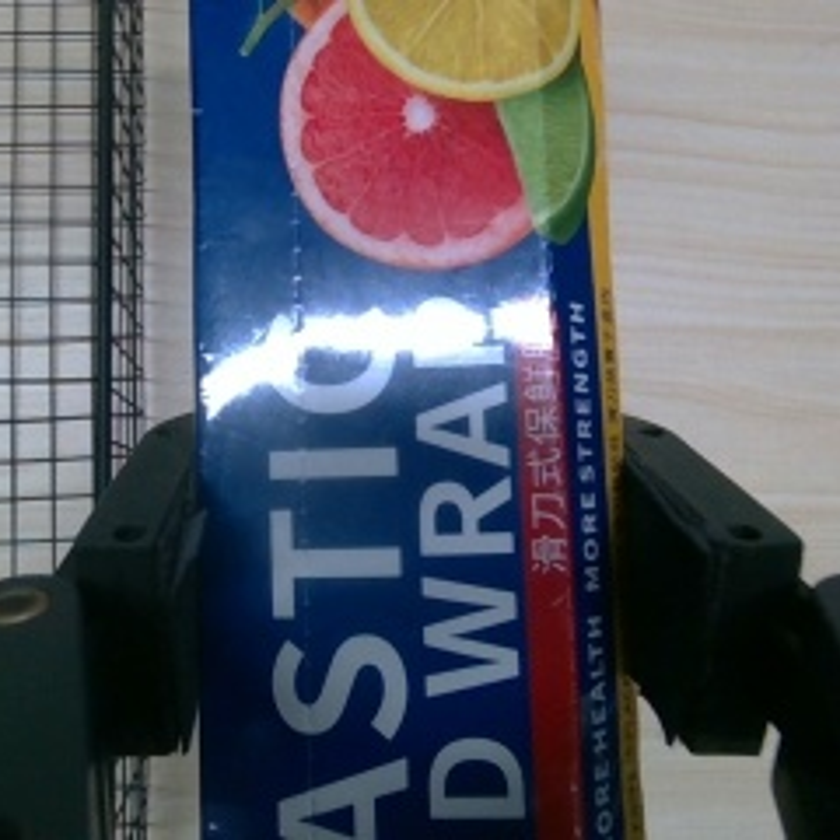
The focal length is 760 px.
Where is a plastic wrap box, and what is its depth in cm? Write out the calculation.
Position in the image: (393, 439)
Endpoints: (199, 422), (601, 417)
Apparent size = sqrt((601 - 199)**2 + (422 - 417)**2) = 402 px
Physical size ~ 4.1 cm
Depth = focal length * physical size / apparent size = 760 * 4.1 / 402 = 7.8 cm
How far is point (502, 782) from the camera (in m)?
0.072
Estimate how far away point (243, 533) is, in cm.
7.6
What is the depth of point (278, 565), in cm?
7.5
